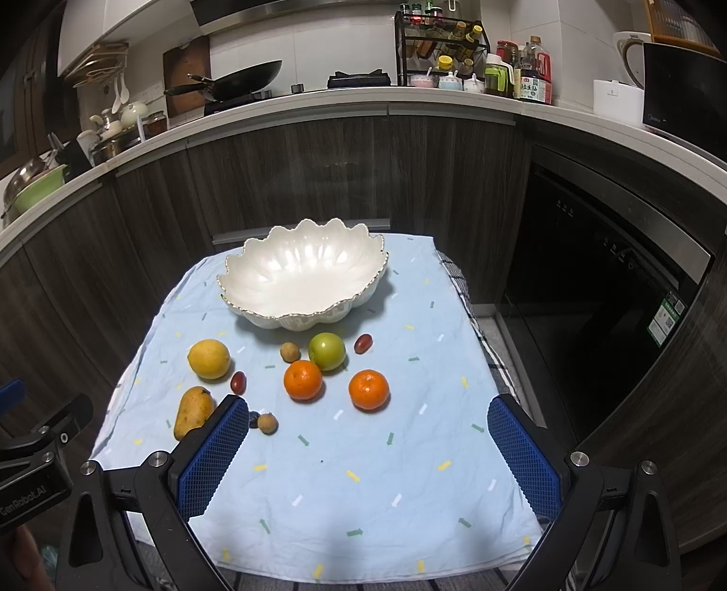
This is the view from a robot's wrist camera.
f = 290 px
how far between the white scalloped bowl at (305, 277) and the spot at pixel (585, 376)
Report lengths in centimetres. Format: JSON Answer: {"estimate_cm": 62.7}
how far between the light blue cloth at (364, 482) and the green apple at (326, 350)
Report lengths in centimetres. Format: JSON Answer: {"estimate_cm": 15.9}
how far between the mango at (192, 410) and the lemon at (208, 358)
Report lengths in centimetres. Format: JSON Answer: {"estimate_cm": 7.4}
how far between the spot at pixel (164, 478) and the spot at pixel (226, 513)
Report lengths in centimetres. Format: JSON Answer: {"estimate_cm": 24.4}
how far between the spot at pixel (349, 325) and the spot at pixel (294, 200)
Report lengths in centimetres. Format: JSON Answer: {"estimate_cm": 52.2}
